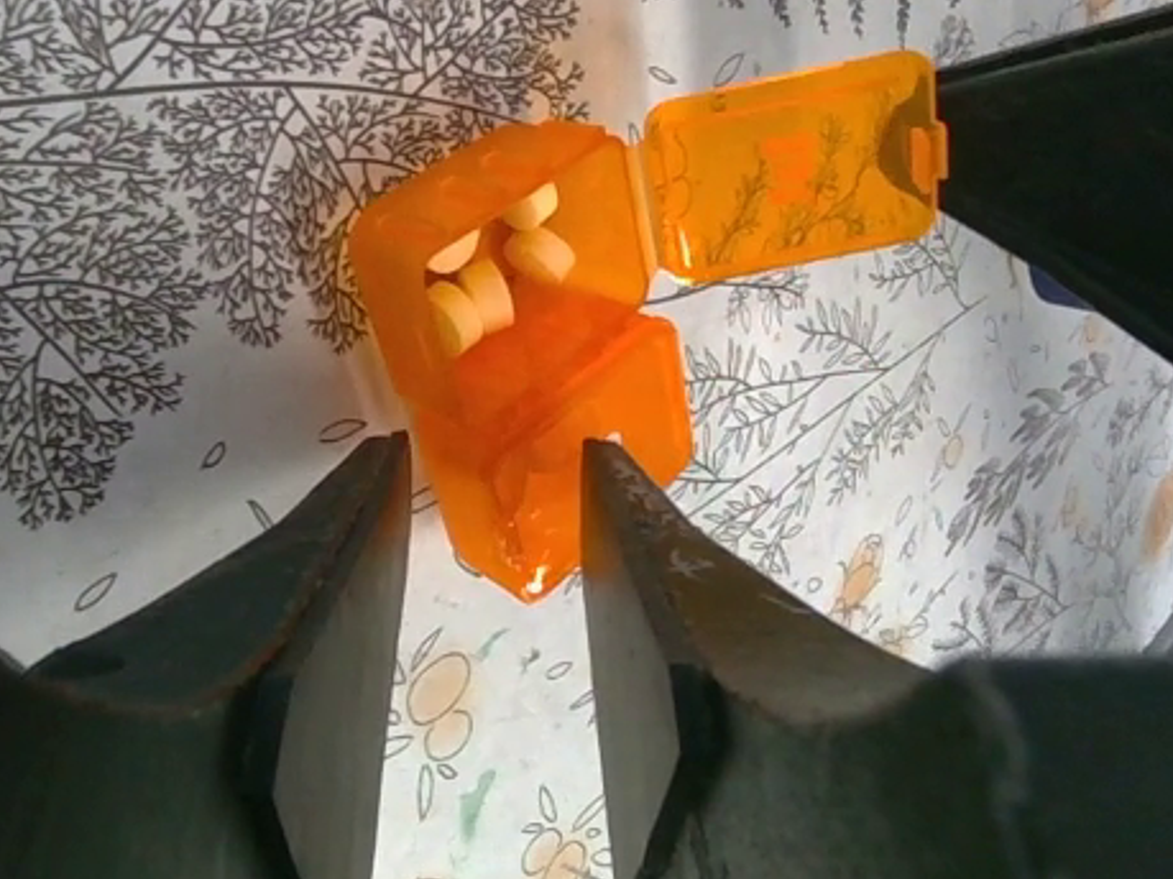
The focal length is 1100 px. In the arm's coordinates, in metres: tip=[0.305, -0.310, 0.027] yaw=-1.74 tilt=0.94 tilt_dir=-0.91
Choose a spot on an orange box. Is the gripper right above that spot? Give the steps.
Orange box: at (517, 389)
Spot straight below the gripper: (489, 461)
Gap right in the image ≈ 0.000 m
Gap up in the image ≈ 0.010 m
Image right, in the arm's axes = (cos(yaw), sin(yaw)) = (cos(-1.74), sin(-1.74)) = (-0.168, -0.986)
Image up, in the arm's axes = (-sin(yaw), cos(yaw)) = (0.986, -0.168)
Move = gap right · image right + gap up · image up = 0.000 · (-0.168, -0.986) + 0.010 · (0.986, -0.168) = (0.010, -0.002) m
New position = tip + move = (0.305, -0.310) + (0.010, -0.002) = (0.315, -0.312) m
Distance to move = √(0.010² + (-0.002)²) = 0.010 m
Lined up (within 0.02 m)? 0.010 < 0.02, so yes
